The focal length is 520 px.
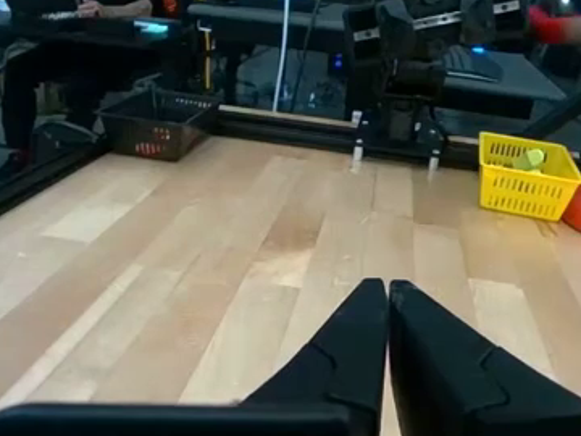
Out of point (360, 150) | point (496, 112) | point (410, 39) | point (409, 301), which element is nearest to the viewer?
point (409, 301)

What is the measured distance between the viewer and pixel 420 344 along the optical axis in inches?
2.99

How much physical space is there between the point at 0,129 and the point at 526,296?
3.63 m

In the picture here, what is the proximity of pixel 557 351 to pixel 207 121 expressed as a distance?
1.807 feet

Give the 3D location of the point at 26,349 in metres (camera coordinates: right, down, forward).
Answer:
(-0.165, 0.083, 0.343)

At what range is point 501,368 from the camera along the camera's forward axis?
66 mm

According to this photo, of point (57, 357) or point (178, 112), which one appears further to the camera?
point (178, 112)

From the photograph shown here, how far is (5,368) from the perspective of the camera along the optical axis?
0.33 meters

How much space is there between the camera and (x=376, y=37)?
564 millimetres

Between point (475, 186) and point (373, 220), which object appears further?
point (475, 186)

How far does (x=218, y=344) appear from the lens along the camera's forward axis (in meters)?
0.36

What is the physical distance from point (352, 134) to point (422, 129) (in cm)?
10.3

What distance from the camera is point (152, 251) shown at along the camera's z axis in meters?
0.47

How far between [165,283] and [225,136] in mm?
397

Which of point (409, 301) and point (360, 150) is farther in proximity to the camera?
point (360, 150)

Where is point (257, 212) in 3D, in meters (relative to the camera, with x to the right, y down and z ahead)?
(-0.033, -0.006, 0.553)

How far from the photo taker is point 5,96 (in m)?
2.54

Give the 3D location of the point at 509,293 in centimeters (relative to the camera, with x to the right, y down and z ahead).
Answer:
(19.0, 6.5, 43.9)

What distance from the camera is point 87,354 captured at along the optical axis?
34.2cm

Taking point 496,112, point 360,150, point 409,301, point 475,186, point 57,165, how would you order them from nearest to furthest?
point 409,301
point 57,165
point 475,186
point 360,150
point 496,112

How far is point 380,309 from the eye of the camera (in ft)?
0.29

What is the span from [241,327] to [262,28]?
84.4cm

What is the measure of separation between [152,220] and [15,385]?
223mm
